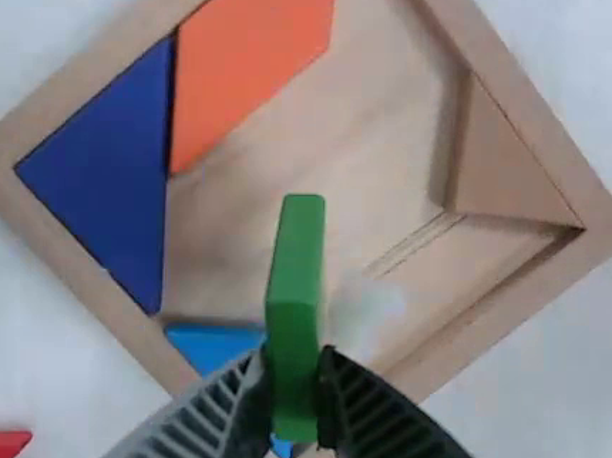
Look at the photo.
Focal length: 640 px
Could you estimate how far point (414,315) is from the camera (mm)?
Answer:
174 millimeters
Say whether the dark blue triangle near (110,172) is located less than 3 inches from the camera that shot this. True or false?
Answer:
false
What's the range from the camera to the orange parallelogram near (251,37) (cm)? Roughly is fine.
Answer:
16 centimeters
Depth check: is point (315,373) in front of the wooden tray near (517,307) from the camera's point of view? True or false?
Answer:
true
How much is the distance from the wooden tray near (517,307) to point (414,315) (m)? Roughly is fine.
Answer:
0.03 meters
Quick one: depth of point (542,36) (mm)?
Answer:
168 millimeters
